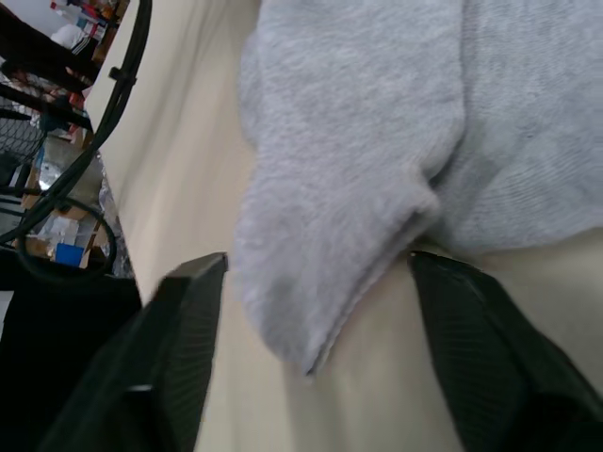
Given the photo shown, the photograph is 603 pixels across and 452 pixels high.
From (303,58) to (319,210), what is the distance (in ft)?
0.19

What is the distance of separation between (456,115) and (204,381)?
8.7cm

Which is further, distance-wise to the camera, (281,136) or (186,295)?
(281,136)

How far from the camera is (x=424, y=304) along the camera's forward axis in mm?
89

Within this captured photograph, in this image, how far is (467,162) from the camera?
88mm

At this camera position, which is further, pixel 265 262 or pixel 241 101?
pixel 241 101

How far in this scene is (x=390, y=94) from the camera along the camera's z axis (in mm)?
108

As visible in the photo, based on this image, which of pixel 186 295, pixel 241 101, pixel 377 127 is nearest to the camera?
pixel 186 295

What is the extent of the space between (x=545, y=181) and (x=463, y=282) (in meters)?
0.03

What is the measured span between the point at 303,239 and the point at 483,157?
0.180 ft

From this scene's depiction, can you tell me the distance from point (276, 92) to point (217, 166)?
0.266 feet

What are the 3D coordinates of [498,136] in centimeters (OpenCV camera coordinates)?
(4.6, -2.0, 8.5)

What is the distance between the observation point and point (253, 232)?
12.3 cm

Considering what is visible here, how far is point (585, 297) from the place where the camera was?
0.07 m

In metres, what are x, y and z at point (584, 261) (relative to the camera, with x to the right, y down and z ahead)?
(0.057, 0.008, 0.074)

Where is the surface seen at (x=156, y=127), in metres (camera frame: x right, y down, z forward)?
(-0.119, -0.079, 0.303)

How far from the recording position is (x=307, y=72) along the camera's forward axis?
5.10 inches

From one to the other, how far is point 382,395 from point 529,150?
0.233 feet

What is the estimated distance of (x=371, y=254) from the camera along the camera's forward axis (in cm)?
9.4

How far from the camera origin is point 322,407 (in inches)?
4.42

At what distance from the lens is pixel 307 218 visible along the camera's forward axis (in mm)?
116

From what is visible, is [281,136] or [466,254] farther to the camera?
[281,136]

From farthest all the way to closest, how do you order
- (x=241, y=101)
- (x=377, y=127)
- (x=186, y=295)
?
1. (x=241, y=101)
2. (x=377, y=127)
3. (x=186, y=295)
